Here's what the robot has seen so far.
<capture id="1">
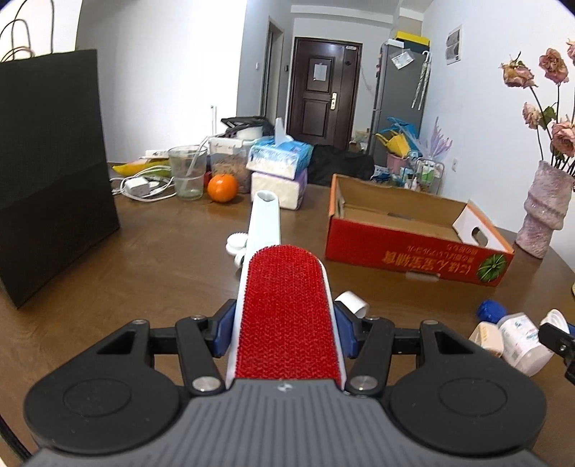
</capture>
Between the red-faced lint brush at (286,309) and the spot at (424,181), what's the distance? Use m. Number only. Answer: 2.08
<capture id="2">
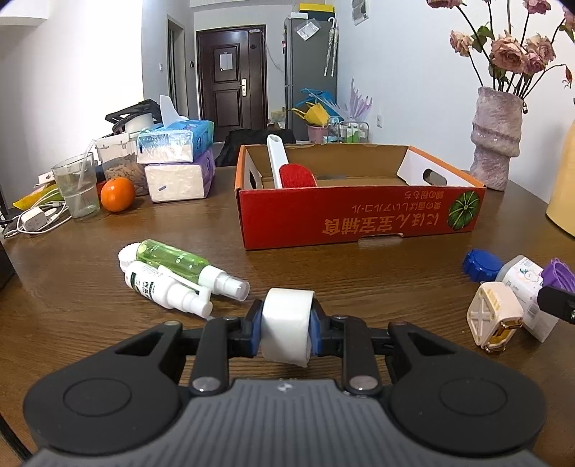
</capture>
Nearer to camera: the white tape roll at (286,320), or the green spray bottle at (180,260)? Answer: white tape roll
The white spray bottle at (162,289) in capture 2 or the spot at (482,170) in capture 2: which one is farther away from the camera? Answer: spot at (482,170) in capture 2
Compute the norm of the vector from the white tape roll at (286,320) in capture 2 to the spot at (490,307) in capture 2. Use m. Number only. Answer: 0.16
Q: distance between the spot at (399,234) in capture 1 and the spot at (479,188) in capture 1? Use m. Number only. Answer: 1.38
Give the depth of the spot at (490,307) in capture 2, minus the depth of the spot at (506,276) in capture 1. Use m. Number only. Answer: -0.24
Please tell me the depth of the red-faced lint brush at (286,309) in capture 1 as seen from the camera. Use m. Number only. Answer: 0.12
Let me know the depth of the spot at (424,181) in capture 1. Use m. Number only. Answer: 1.84
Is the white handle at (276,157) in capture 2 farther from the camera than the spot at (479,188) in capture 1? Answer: No
